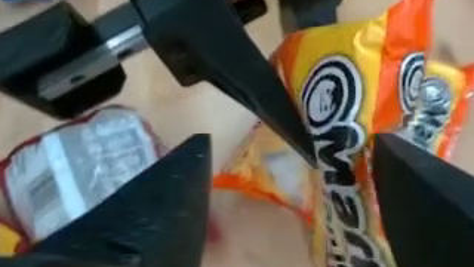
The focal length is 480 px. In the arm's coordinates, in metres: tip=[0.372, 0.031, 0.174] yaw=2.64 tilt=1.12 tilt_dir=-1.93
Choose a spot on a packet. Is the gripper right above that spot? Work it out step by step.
Packet: pixel (359, 155)
Spot straight below the gripper: below the image
Offset right in the image ≈ 0.011 m
Offset up in the image ≈ 0.015 m
Image right, in the arm's axes = (cos(yaw), sin(yaw)) = (cos(2.64), sin(2.64)) = (-0.877, 0.481)
Image up, in the arm's axes = (-sin(yaw), cos(yaw)) = (-0.481, -0.877)
Move = offset right × image right + offset up × image up = 0.011 × (-0.877, 0.481) + 0.015 × (-0.481, -0.877) = (-0.017, -0.008) m
New position = tip + move = (0.372, 0.031) + (-0.017, -0.008) = (0.355, 0.023) m
Distance to move = √((-0.017)² + (-0.008)²) = 0.019 m
Lined up (within 0.02 m)? 0.019 < 0.02, so yes
